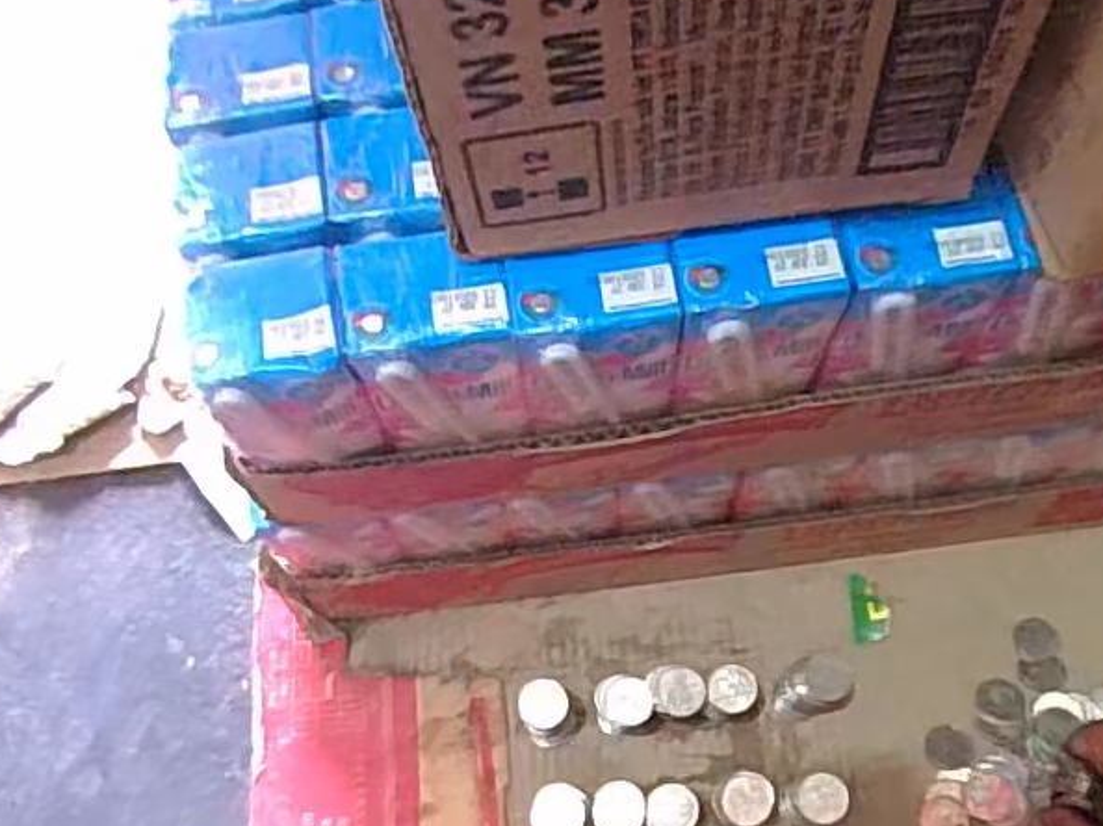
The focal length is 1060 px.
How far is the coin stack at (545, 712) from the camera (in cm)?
50.1
